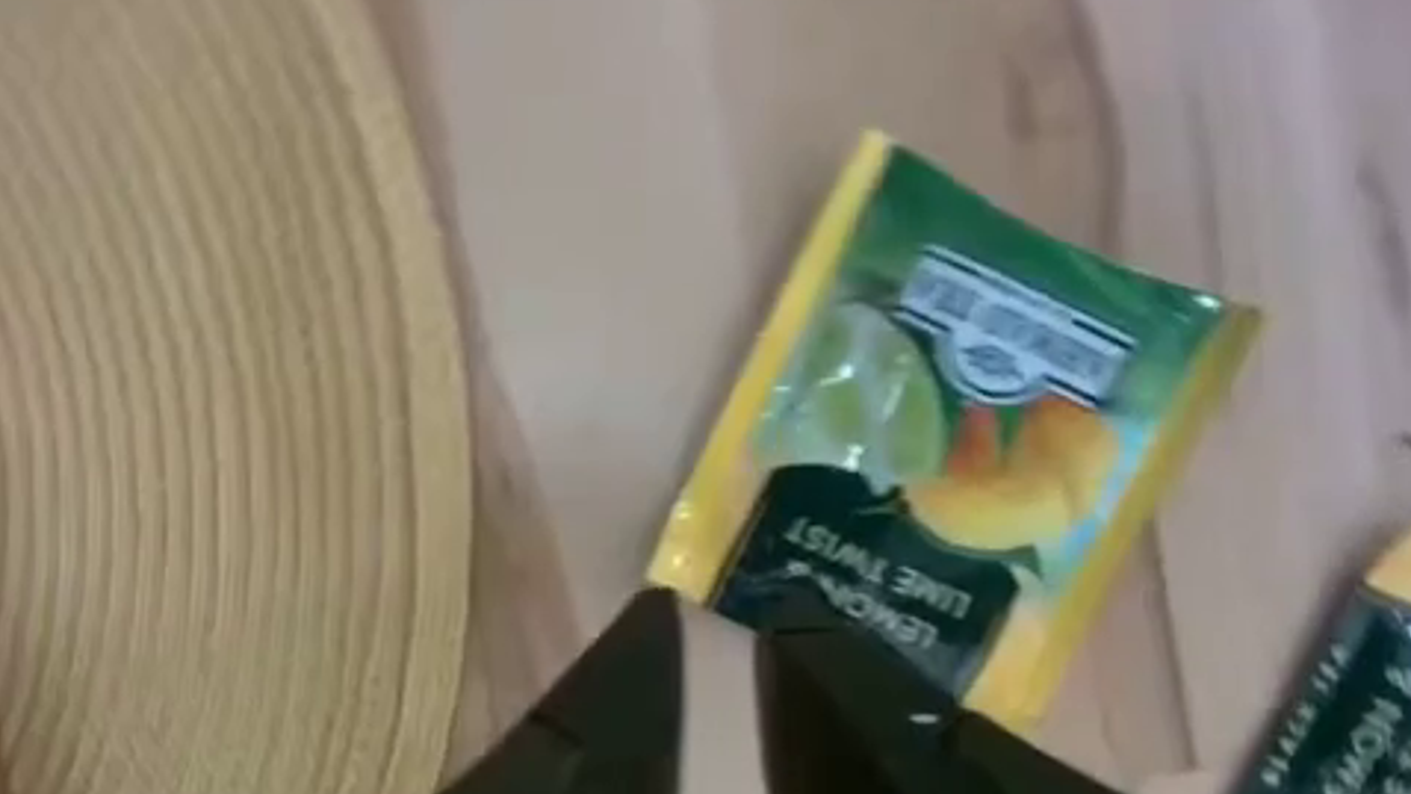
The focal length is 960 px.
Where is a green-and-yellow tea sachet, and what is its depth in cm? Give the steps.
Pixel: (984, 379)
Opposite edges: (754, 346), (1134, 536)
Size in pixels = √((1134 − 754)² + (536 − 346)²) = 425 px
Real size ≈ 6.5 cm
Distance from the camera = focal length × real size ÷ size in pixels = 960 × 6.5 ÷ 425 = 14.7 cm
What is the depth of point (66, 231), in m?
0.162
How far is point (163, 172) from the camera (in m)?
0.159
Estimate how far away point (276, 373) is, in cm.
15.9
